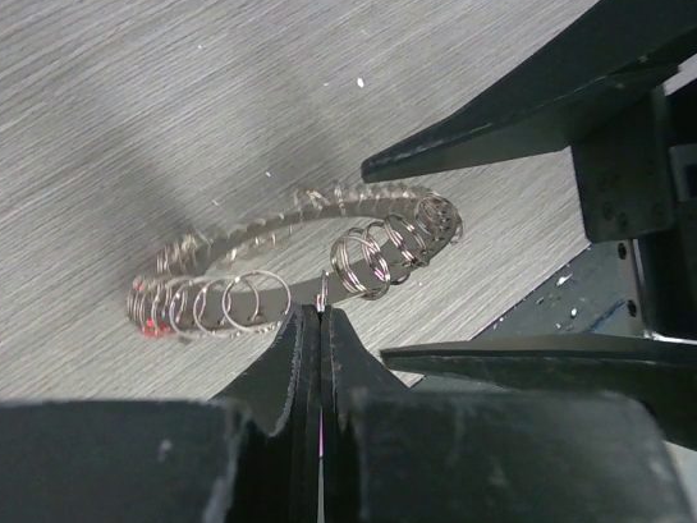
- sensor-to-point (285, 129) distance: 28.9 cm
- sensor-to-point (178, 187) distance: 27.2 cm
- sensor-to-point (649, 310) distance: 16.1 cm
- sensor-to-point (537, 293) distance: 37.2 cm
